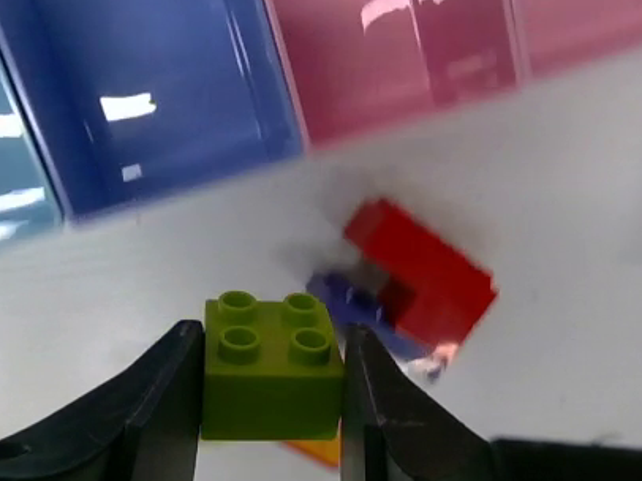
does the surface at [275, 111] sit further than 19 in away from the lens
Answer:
No.
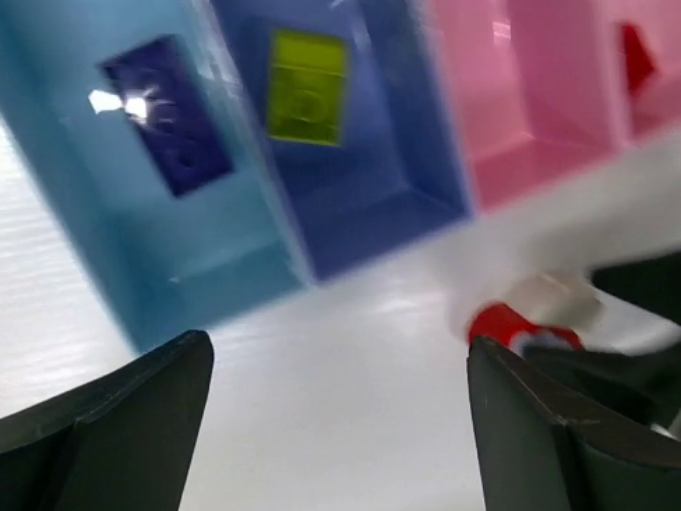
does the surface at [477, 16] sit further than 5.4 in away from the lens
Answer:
Yes.
